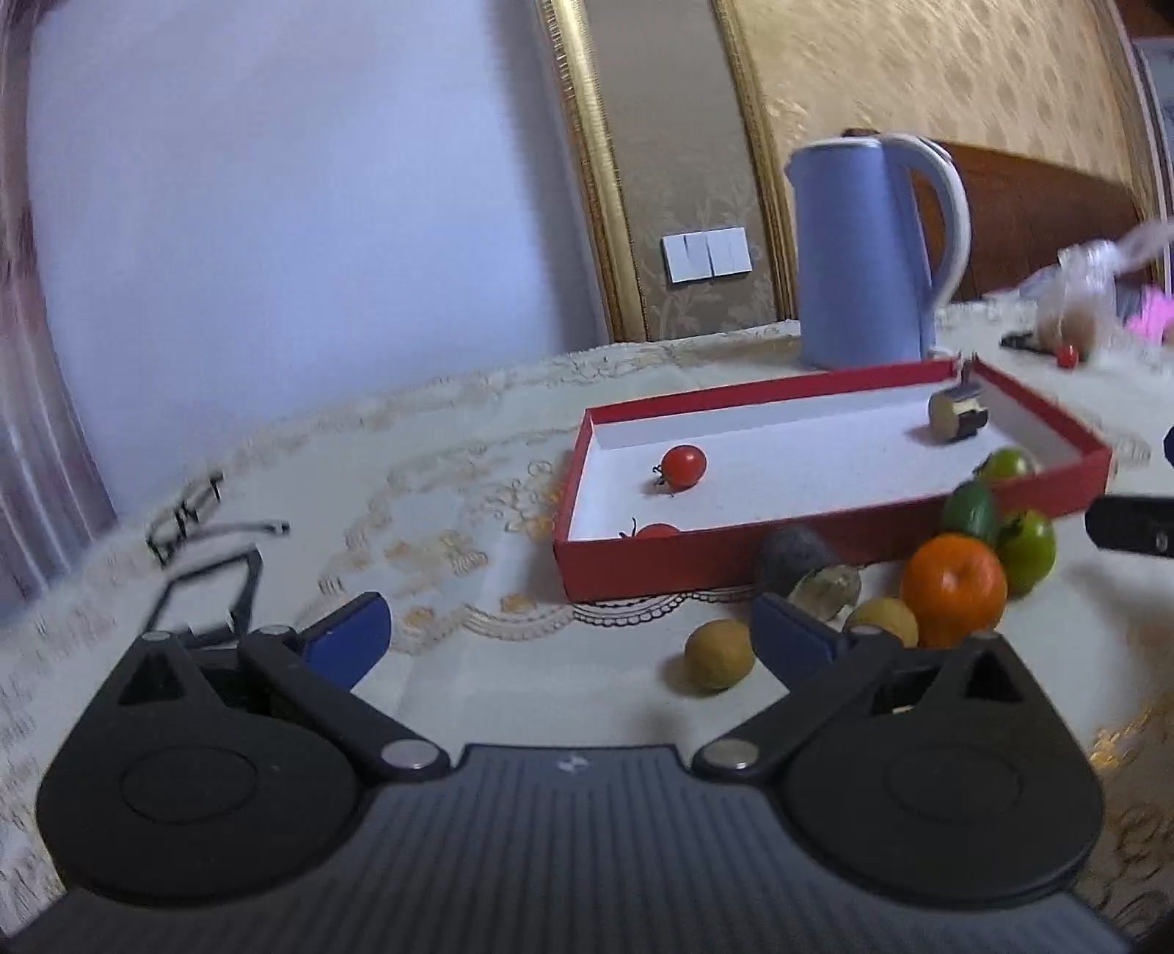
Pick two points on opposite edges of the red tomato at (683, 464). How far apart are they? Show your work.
True size ≈ 2.8 cm
Opposite edges: (668, 484), (697, 447)
Apparent size = √((697 - 668)² + (484 - 447)²) = 47 px
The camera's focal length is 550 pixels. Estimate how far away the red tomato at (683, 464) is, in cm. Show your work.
Distance from the camera = focal length × true size / apparent size = 550 × 2.8 / 47 = 32.8 cm
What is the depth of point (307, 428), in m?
0.684
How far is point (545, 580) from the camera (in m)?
0.272
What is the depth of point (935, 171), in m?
0.352
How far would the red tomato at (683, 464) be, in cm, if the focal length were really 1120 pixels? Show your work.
Distance from the camera = focal length × true size / apparent size = 1120 × 2.8 / 47 = 66.7 cm
